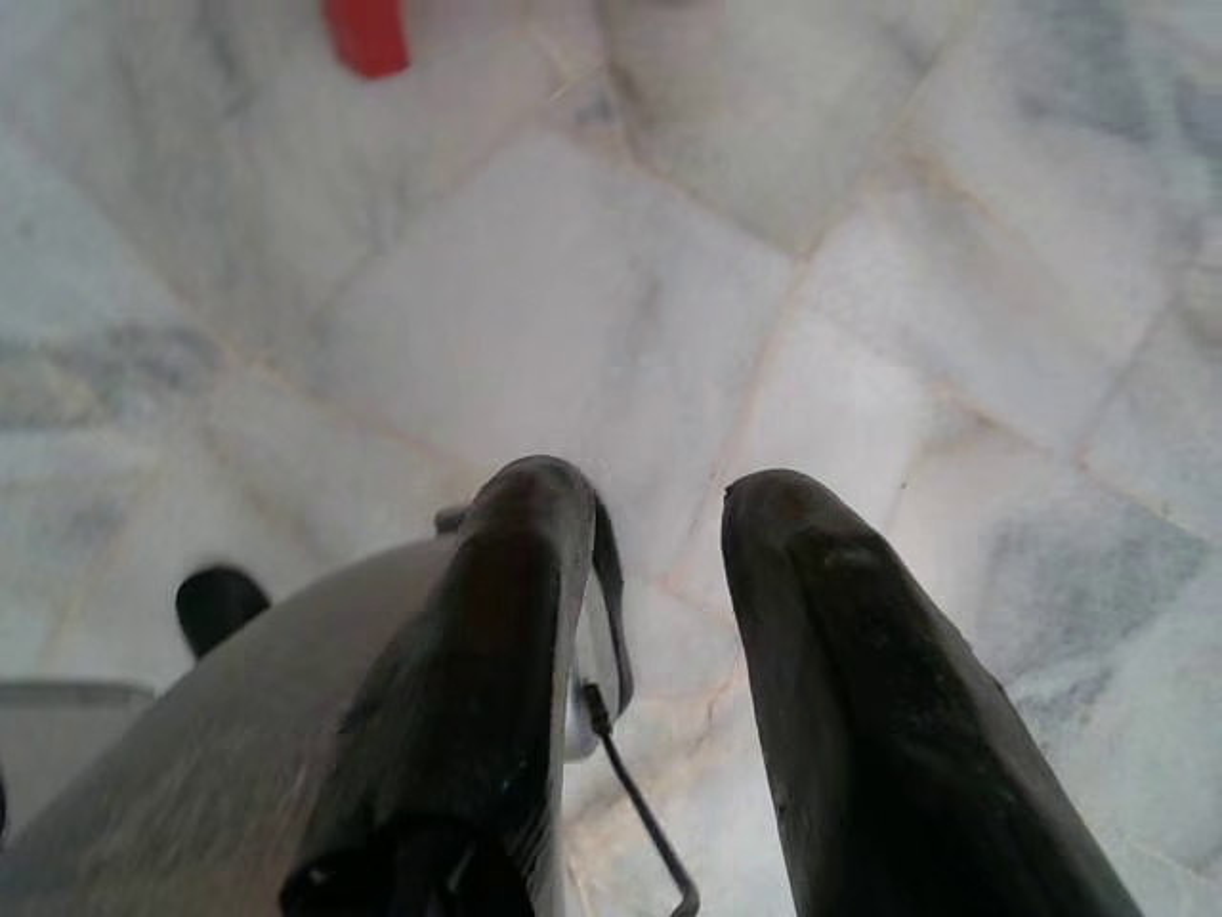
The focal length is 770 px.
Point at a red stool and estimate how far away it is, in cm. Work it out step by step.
Pixel: (367, 27)
Edges: (335, 42), (405, 32)
Size in the image = √((405 - 335)² + (42 - 32)²) = 71 px
Real size ≈ 5.6 cm
Depth = focal length × real size / size in the image = 770 × 5.6 / 71 = 60.7 cm
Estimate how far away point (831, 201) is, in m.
0.646
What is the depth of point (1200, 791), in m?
0.646
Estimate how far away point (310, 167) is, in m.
0.639
